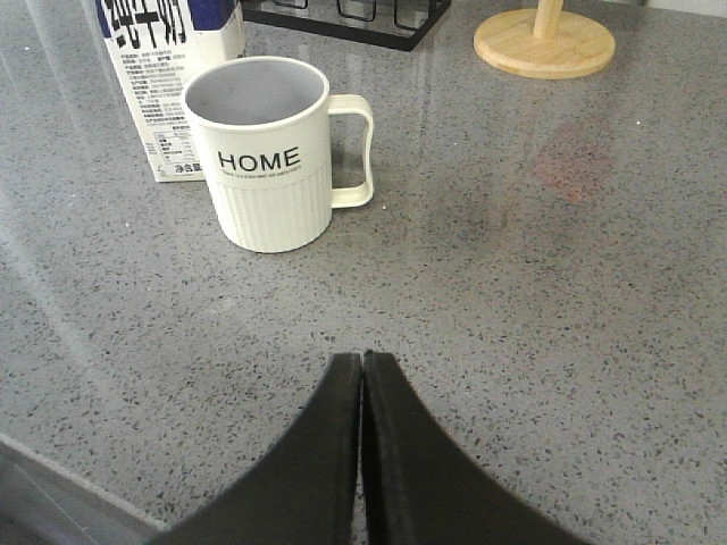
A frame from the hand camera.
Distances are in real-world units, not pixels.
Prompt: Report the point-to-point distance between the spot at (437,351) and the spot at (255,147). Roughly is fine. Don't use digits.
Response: Six inches

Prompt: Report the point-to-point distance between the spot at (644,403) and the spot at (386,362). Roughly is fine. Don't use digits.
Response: Nine inches

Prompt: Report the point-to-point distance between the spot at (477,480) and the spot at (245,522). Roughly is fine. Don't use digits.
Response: One inch

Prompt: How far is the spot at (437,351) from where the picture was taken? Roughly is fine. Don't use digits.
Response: Twelve inches

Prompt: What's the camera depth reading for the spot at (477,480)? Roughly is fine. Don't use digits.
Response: Three inches

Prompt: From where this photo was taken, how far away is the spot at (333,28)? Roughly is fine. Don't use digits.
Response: Twenty-three inches

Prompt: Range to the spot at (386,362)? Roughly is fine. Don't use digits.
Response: Four inches

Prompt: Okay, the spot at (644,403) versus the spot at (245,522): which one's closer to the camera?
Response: The spot at (245,522)

